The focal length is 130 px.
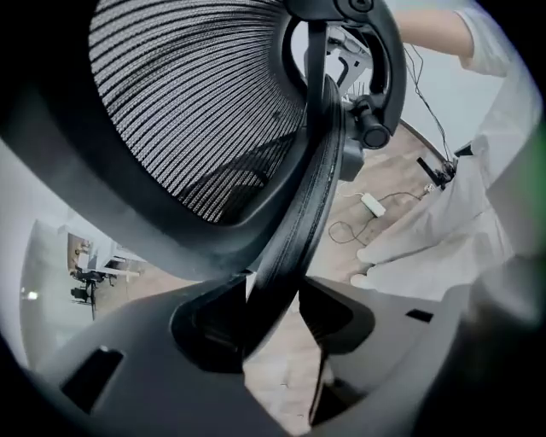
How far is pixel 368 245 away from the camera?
2.613ft

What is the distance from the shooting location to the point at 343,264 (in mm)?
840

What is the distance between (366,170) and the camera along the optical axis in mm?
1078

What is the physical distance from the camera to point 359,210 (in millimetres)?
956

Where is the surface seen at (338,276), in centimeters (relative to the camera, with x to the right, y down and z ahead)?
(46.4, 42.4, 81.9)

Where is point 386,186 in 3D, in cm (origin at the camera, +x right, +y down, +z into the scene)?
(105.5, -28.6, 96.4)

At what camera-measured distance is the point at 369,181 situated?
1.03 m

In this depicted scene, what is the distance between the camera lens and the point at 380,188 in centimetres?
97.3

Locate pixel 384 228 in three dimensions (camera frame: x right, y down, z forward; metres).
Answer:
(0.890, 0.091, 0.846)

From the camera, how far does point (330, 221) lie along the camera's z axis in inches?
38.89

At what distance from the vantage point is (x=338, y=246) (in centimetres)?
90.1

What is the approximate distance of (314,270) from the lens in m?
0.88

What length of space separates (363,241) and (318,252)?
0.36 metres
